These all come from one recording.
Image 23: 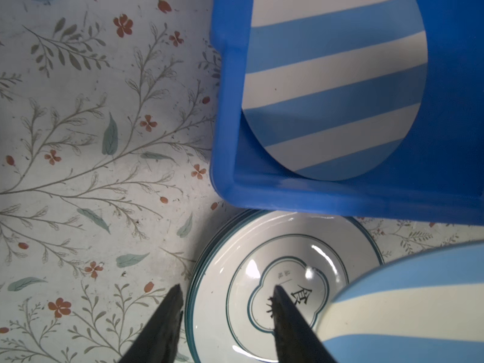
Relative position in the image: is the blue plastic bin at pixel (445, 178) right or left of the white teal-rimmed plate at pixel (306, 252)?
Right

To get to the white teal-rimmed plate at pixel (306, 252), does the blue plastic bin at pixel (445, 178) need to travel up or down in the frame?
Down

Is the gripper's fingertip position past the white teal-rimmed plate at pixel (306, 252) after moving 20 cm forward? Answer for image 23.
Yes

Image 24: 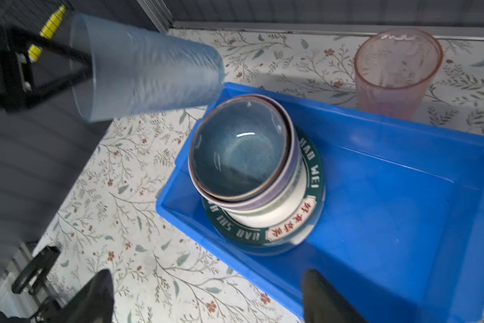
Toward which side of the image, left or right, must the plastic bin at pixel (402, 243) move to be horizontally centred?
Left

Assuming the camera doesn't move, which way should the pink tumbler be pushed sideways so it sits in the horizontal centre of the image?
Left

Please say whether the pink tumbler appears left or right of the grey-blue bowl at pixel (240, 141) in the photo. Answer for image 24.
Right

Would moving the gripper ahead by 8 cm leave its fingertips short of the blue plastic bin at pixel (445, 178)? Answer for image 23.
Yes

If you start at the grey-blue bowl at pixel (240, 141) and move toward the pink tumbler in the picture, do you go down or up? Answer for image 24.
Up

